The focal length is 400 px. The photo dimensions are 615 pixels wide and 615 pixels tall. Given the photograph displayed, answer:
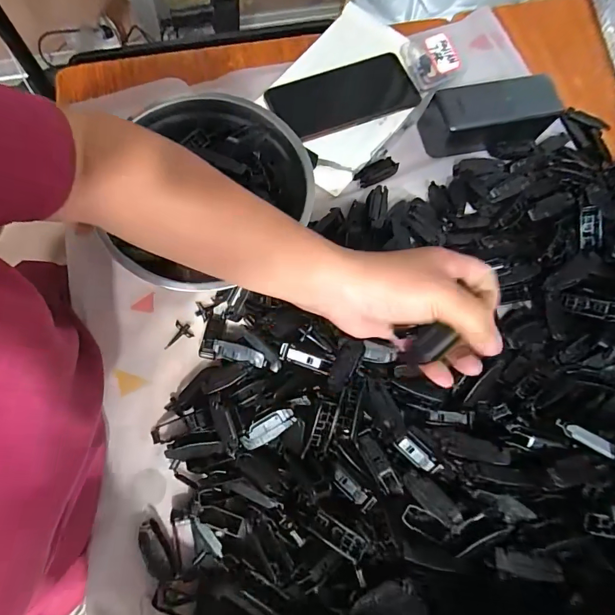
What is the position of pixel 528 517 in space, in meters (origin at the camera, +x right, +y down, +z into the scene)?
(0.157, 0.154, 0.316)

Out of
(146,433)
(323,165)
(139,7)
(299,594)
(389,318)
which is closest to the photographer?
(389,318)

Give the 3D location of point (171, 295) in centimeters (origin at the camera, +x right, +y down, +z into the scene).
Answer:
(-13.5, -1.2, 37.2)

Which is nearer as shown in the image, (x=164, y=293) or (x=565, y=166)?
(x=164, y=293)

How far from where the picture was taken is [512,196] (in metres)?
0.437

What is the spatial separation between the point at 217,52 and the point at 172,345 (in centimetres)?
35.5

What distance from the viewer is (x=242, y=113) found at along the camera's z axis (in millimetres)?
392

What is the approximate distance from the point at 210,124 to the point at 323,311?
256 mm

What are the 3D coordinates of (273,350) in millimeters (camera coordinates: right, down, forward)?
(-33, 38, 349)

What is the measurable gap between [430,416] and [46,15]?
72.65 inches

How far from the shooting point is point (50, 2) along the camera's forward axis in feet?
4.247

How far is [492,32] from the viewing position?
499mm

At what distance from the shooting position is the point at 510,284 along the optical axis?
1.364 ft

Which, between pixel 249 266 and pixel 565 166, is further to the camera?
pixel 565 166

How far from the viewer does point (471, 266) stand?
0.280 metres

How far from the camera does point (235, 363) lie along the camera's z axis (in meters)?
0.352

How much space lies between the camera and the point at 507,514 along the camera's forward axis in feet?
1.035

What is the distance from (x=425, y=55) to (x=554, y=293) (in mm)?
298

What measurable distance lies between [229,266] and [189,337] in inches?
5.11

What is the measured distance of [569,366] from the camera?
1.287ft

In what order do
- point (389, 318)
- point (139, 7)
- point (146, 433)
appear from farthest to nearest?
point (139, 7) > point (146, 433) > point (389, 318)

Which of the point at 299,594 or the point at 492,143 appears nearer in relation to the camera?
the point at 299,594

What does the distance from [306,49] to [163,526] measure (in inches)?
20.90
